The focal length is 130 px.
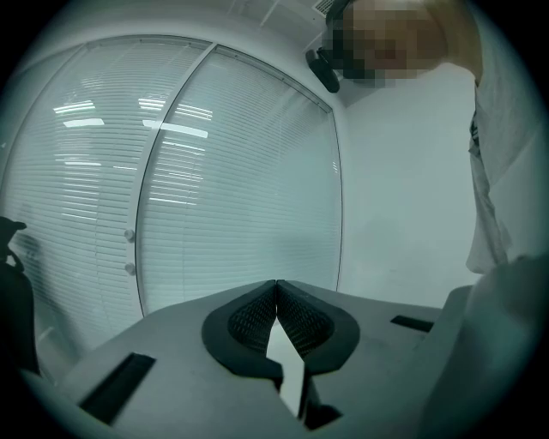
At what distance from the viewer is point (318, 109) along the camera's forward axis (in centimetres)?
88.9

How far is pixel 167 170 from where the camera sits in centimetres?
38.5

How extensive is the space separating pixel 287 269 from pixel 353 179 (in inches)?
36.16

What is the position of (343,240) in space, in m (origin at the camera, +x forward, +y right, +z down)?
(0.906, 0.523, 0.154)

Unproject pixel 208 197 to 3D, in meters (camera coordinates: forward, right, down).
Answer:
(0.467, -0.253, -0.087)

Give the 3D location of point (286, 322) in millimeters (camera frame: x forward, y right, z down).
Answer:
(90, 10, 85)

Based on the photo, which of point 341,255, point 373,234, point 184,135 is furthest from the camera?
point 341,255

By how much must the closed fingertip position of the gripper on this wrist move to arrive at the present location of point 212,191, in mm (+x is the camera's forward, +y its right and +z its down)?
(364, -251, -166)

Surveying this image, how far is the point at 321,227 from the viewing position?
80.1 cm

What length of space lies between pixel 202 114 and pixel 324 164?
802 millimetres

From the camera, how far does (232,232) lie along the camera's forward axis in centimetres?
51.1

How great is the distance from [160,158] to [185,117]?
0.214 meters

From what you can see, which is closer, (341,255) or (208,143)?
(208,143)

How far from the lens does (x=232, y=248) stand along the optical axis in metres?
0.510

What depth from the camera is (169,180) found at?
39.0 centimetres

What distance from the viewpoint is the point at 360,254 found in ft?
2.792

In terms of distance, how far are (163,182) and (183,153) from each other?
0.451ft

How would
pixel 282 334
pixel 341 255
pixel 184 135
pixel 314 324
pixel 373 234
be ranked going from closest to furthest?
pixel 314 324 → pixel 184 135 → pixel 282 334 → pixel 373 234 → pixel 341 255

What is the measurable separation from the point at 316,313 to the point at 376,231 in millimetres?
1022

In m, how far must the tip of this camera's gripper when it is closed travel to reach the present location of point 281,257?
0.540

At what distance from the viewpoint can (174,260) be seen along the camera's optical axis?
39.2 cm

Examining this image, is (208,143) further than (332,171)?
No

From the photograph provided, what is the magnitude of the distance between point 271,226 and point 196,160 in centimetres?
42.9

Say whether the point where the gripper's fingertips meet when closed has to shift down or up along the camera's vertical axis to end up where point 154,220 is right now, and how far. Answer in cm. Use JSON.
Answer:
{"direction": "up", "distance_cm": 5.1}

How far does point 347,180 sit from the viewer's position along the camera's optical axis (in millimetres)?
957

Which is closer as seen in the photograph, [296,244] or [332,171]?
[296,244]

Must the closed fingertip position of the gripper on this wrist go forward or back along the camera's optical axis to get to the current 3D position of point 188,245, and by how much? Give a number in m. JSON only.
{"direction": "forward", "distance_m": 0.312}
